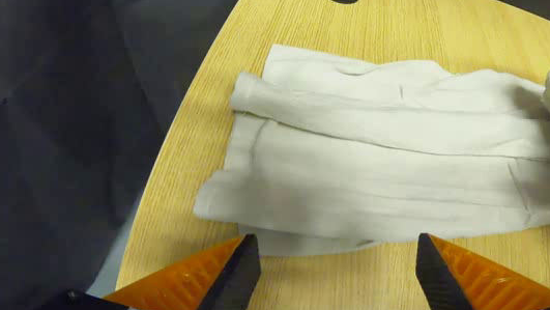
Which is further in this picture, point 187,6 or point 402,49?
point 187,6

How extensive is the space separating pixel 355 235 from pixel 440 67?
0.28 metres

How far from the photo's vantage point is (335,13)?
0.46m

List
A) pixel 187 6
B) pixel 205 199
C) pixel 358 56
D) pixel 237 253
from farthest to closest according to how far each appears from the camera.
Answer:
pixel 187 6
pixel 358 56
pixel 205 199
pixel 237 253

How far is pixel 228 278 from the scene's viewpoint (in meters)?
0.12

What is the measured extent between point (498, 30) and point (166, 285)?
2.211 ft

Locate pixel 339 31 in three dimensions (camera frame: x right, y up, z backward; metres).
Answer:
(0.089, 0.202, -0.440)

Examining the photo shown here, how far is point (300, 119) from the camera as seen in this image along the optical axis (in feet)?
1.15

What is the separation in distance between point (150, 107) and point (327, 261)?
616 mm

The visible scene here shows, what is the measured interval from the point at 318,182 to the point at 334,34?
257mm

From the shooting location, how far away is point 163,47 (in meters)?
0.60

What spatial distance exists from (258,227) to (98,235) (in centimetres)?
71.7

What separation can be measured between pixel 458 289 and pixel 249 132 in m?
0.28

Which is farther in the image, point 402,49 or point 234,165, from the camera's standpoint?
point 402,49

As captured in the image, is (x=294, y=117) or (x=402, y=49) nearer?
(x=294, y=117)

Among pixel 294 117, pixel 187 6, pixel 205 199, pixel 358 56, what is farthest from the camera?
pixel 187 6

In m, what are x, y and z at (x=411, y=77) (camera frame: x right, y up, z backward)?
(0.173, 0.110, -0.383)

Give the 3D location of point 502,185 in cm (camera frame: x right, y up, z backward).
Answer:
(25.9, -5.0, -31.8)

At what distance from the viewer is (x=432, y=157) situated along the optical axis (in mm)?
335

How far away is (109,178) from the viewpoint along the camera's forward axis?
0.74m

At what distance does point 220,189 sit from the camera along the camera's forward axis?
0.991 feet

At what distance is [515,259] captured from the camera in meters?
0.28

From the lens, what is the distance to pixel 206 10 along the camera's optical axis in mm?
593
